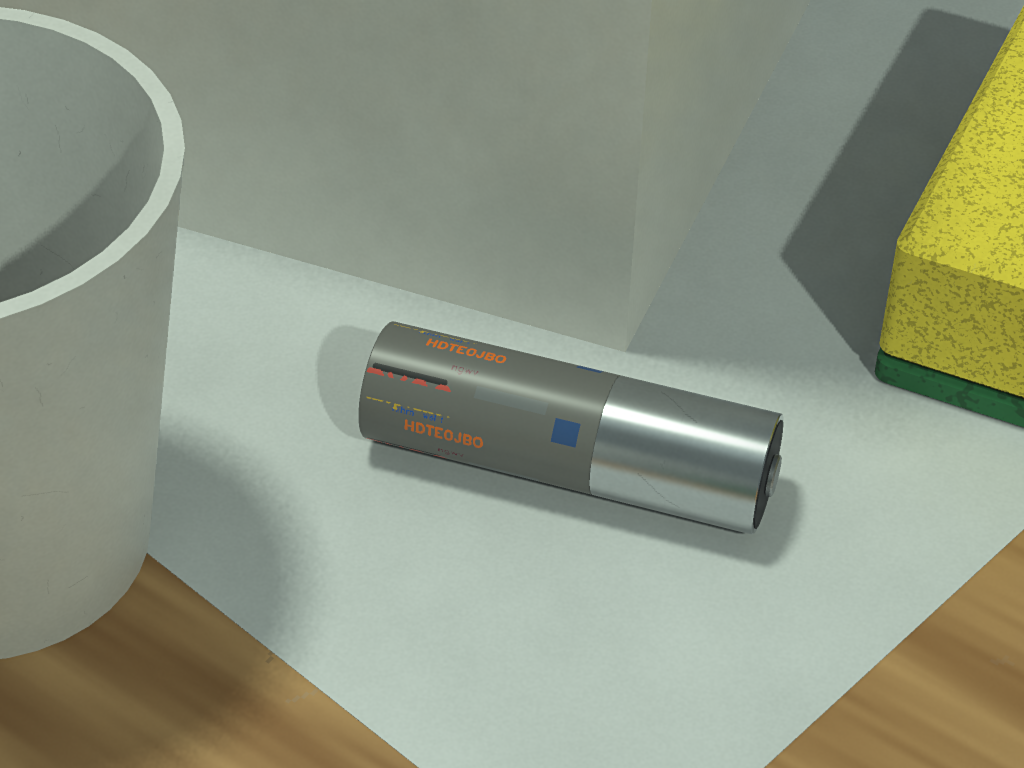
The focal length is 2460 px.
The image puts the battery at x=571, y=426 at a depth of 16.1 inches.
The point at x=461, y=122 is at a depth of 16.8 inches.
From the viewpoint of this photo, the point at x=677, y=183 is 17.8 inches away.
